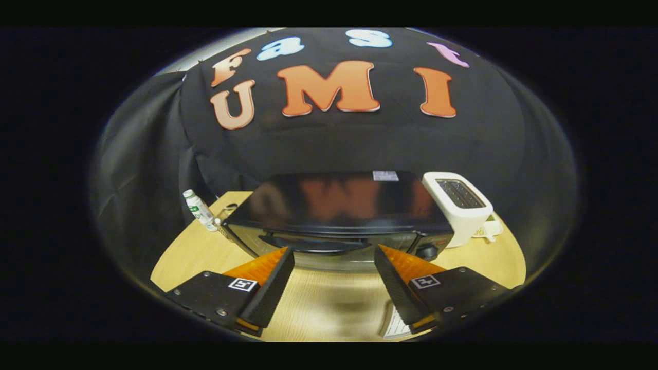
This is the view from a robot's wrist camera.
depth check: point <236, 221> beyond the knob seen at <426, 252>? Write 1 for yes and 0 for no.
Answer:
1
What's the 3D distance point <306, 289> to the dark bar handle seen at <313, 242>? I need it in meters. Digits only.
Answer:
0.170
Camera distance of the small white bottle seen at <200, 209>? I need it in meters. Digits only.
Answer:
0.429
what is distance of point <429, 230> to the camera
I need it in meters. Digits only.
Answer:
0.189
